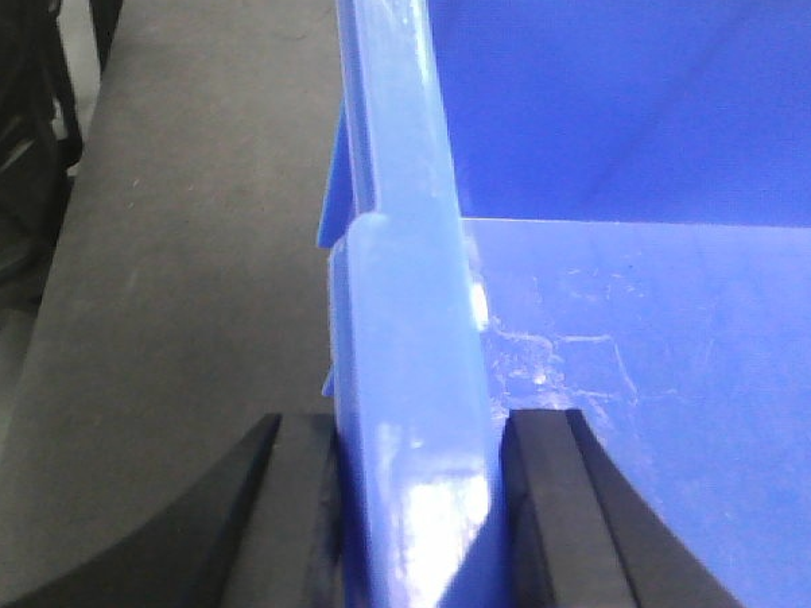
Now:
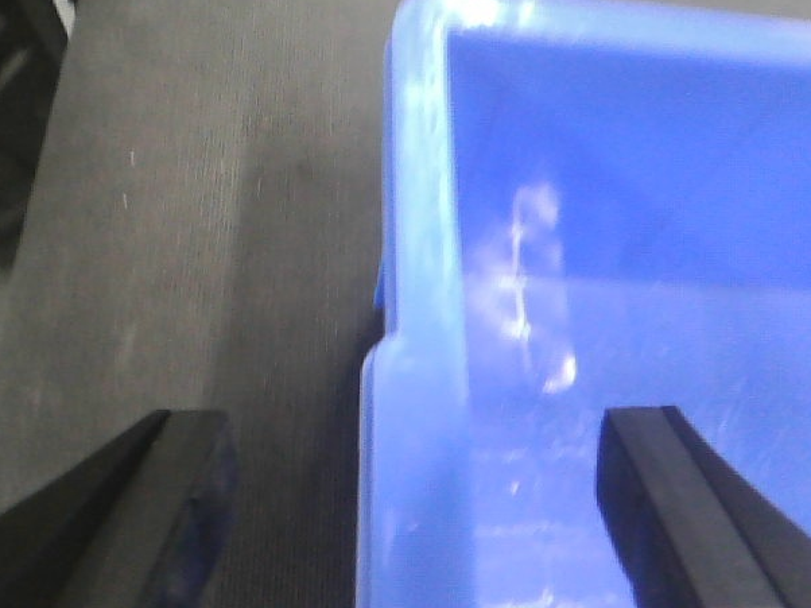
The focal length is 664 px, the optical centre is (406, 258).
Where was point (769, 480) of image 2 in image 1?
[686, 305]
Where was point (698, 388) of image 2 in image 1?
[614, 229]
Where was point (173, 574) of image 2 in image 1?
on the gripper
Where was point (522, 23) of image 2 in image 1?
out of view
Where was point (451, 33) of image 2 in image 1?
out of view
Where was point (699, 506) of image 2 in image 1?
on the gripper
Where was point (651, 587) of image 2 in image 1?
on the gripper
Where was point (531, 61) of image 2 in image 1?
out of view
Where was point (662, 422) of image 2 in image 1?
on the gripper
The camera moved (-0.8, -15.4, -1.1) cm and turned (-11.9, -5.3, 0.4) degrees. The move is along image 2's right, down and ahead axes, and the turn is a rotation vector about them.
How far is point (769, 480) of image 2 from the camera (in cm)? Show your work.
In image 1: (686, 305)
Lens distortion: small
Corrected for the turn = (686, 305) rotated by (11.9, 5.3, -0.4) degrees = (764, 163)
Parallax in y = 163 - 480 = -317 px
Pixels from centre = 163 - 258 = -95 px
Depth = (focal length * move down - pixels from centre * move ahead) / parallax = (664 * (-15.4) - (-95) * (-1.1)) / (-317) = (-10225.6 - 104.5) / (-317) = -10330.1 / (-317) = 32.6 cm
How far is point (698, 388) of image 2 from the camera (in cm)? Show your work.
In image 1: (614, 229)
Lens distortion: small
Corrected for the turn = (614, 229) rotated by (11.9, 5.3, -0.4) degrees = (691, 82)
Parallax in y = 82 - 388 = -306 px
Pixels from centre = 82 - 258 = -176 px
Depth = (focal length * move down - pixels from centre * move ahead) / parallax = (664 * (-15.4) - (-176) * (-1.1)) / (-306) = (-10225.6 - 193.6) / (-306) = -10419.2 / (-306) = 34.0 cm
